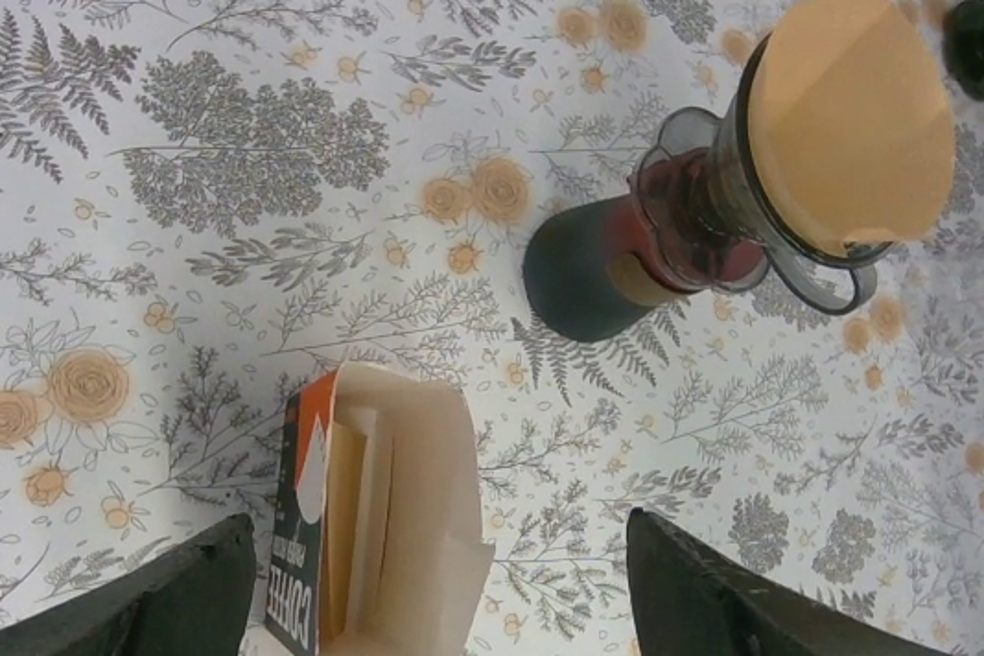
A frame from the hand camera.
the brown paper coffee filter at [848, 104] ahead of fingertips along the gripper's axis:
20.4 centimetres
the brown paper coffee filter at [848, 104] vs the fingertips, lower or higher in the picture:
Higher
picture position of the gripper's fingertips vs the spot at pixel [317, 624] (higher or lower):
Higher
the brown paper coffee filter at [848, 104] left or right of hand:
Right
